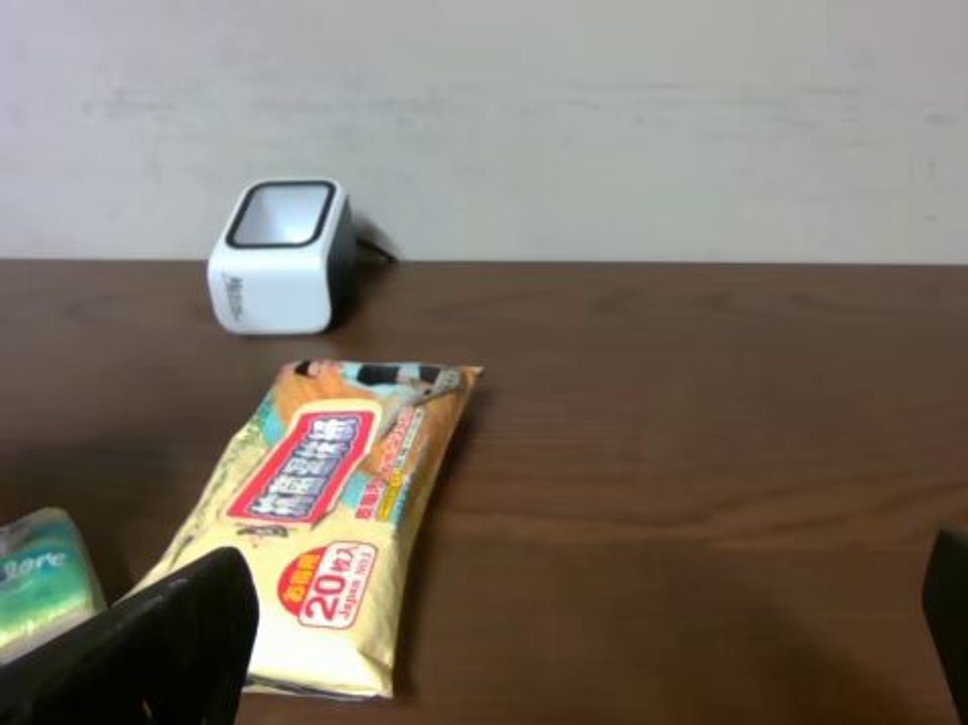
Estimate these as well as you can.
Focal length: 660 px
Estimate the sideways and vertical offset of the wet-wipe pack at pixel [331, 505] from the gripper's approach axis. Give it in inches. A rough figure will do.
4 inches to the left / 4 inches down.

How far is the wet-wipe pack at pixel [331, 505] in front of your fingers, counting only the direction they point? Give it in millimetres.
160 millimetres.

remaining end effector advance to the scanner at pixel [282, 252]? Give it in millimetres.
387 millimetres.

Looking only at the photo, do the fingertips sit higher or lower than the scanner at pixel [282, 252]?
Lower.

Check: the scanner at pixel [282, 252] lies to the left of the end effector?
Yes.

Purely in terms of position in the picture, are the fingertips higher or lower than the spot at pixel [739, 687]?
Higher.

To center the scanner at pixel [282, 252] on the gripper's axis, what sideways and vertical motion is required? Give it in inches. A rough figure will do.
8 inches to the left / 2 inches down.

